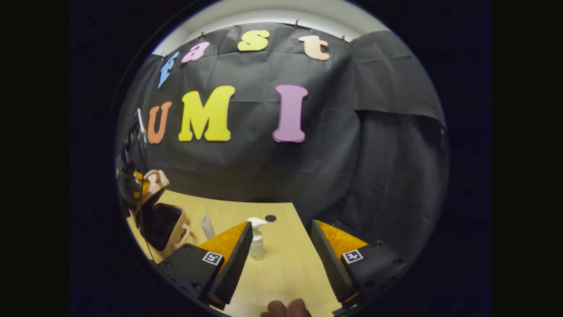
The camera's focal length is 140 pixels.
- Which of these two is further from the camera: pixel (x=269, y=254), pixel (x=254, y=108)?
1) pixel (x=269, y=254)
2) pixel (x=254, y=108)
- 2)
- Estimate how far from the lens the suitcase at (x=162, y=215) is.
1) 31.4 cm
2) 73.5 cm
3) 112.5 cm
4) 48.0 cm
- 4)
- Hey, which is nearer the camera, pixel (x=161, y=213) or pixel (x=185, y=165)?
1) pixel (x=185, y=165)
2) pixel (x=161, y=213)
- 2)
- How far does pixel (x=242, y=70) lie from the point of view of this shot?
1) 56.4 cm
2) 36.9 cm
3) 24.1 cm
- 1)
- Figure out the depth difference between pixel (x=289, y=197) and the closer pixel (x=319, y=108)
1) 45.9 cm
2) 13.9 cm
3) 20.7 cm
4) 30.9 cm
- 2)
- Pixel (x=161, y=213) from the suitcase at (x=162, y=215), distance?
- 1.6 cm
